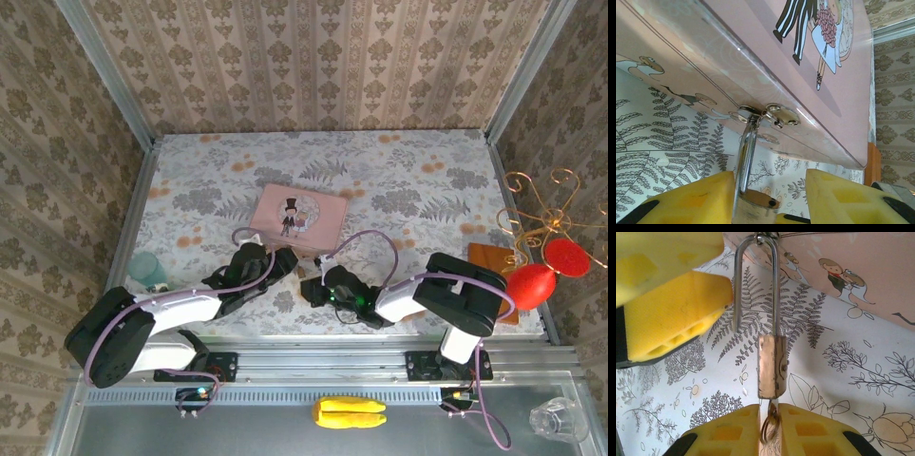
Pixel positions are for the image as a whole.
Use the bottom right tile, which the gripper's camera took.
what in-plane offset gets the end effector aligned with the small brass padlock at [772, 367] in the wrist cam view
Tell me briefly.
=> Jog 1 mm to the right and 30 mm up.
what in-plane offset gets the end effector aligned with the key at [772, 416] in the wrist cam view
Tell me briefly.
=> Jog 2 mm to the right and 2 mm down.
